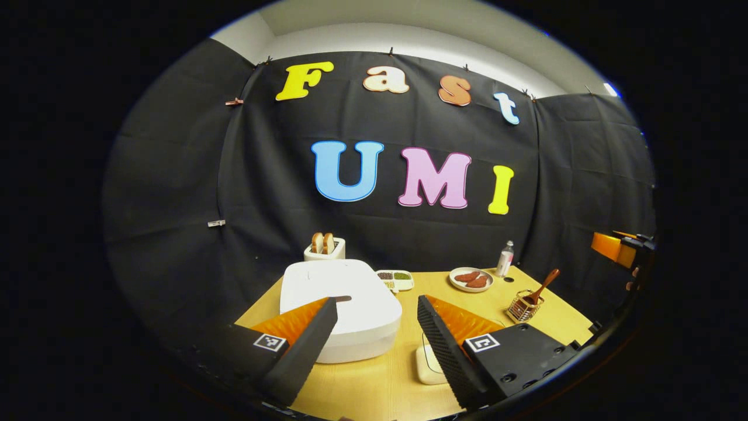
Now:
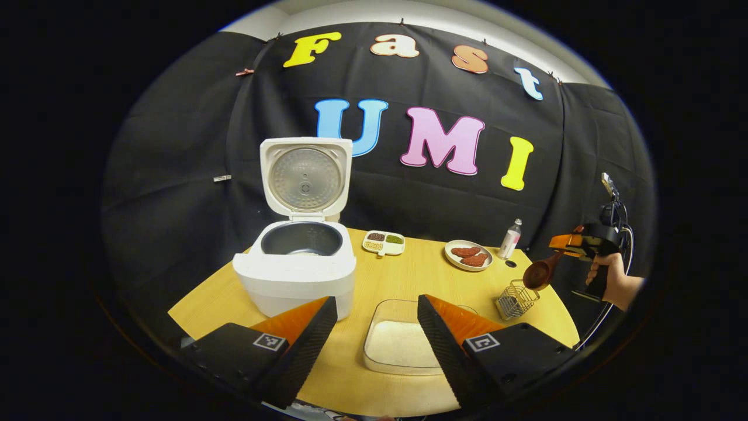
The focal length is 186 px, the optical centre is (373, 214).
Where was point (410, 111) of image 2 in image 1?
[404, 152]
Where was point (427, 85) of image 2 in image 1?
[418, 122]
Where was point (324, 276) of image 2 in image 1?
[384, 324]
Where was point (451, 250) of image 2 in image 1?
[455, 277]
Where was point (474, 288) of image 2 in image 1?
[483, 305]
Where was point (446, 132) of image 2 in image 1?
[438, 170]
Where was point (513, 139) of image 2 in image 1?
[496, 168]
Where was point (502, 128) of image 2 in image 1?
[485, 159]
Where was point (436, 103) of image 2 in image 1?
[427, 141]
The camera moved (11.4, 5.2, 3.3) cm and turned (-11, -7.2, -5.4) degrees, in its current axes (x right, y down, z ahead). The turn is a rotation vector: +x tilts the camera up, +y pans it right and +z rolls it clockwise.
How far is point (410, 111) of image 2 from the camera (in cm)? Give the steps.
Match in image 1: (404, 152)
Lens distortion: too large to triangulate
Depth ≈ 66.4 cm
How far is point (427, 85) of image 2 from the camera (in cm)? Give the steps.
Match in image 1: (418, 122)
Lens distortion: too large to triangulate
Depth ≈ 60.1 cm
